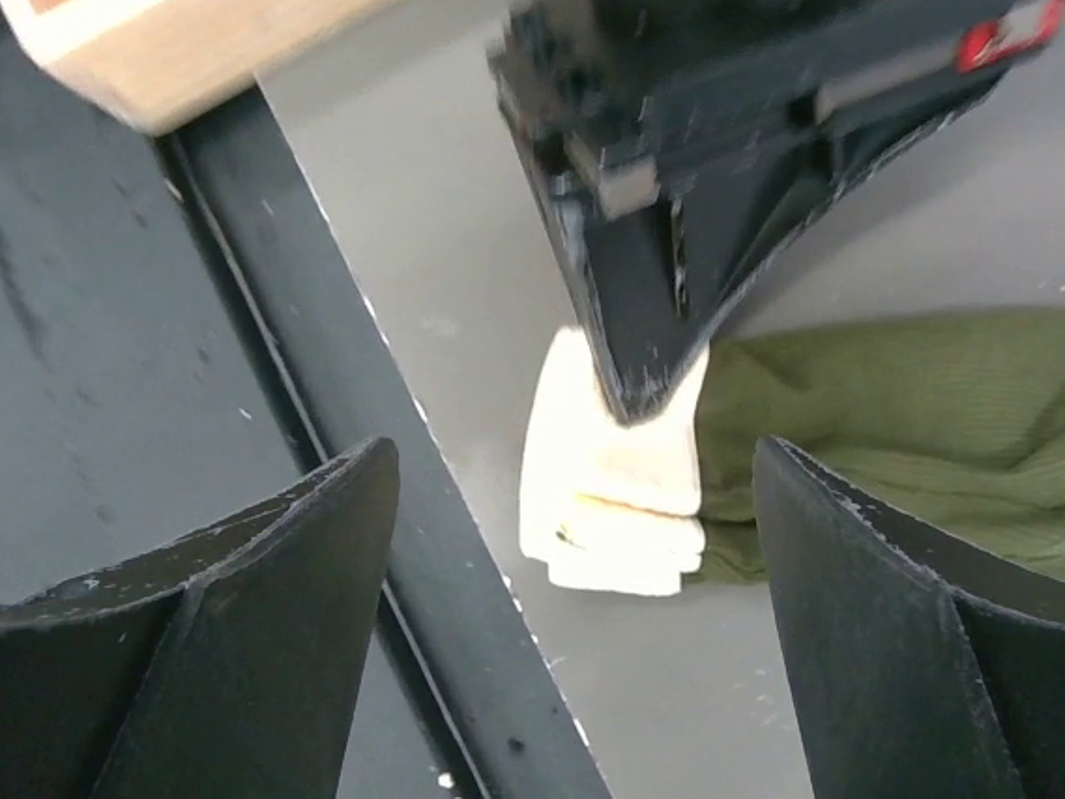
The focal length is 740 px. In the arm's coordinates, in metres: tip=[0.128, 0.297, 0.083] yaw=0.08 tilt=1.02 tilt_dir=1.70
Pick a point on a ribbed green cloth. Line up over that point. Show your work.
Ribbed green cloth: at (1024, 429)
Spot straight below the gripper: (590, 458)
Offset right in the picture ~ 0.125 m
Offset up in the picture ~ 0.009 m
Picture right, in the arm's axes = (cos(yaw), sin(yaw)) = (cos(0.08), sin(0.08)) = (0.997, 0.080)
Picture up, in the arm's axes = (-sin(yaw), cos(yaw)) = (-0.080, 0.997)
Move = offset right * picture right + offset up * picture up = 0.125 * (0.997, 0.080) + 0.009 * (-0.080, 0.997) = (0.124, 0.019) m
Goal = tip + move = (0.128, 0.297) + (0.124, 0.019) = (0.252, 0.316) m
Length of the move = sqrt(0.124**2 + 0.019**2) = 0.125 m
Lined up to begin with (within 0.02 m)? 0.125 >= 0.02, so no
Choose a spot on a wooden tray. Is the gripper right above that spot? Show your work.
Wooden tray: at (158, 40)
Spot straight below the gripper: (590, 458)
Offset right in the picture ~ -0.126 m
Offset up in the picture ~ 0.118 m
Picture right, in the arm's axes = (cos(yaw), sin(yaw)) = (cos(0.08), sin(0.08)) = (0.997, 0.080)
Picture up, in the arm's axes = (-sin(yaw), cos(yaw)) = (-0.080, 0.997)
Move = offset right * picture right + offset up * picture up = -0.126 * (0.997, 0.080) + 0.118 * (-0.080, 0.997) = (-0.135, 0.108) m
Goal = tip + move = (0.128, 0.297) + (-0.135, 0.108) = (-0.007, 0.405) m
Length of the move = sqrt((-0.135)**2 + 0.108**2) = 0.173 m
Lined up (within 0.02 m)? 0.173 >= 0.02, so no
